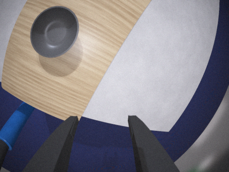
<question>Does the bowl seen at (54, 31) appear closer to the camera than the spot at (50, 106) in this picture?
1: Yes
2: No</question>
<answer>1</answer>
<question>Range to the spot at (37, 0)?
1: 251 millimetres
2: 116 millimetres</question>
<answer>2</answer>
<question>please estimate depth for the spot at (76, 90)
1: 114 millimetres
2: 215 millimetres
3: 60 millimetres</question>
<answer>2</answer>
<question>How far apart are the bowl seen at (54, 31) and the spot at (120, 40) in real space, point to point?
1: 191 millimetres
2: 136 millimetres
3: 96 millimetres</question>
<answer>2</answer>
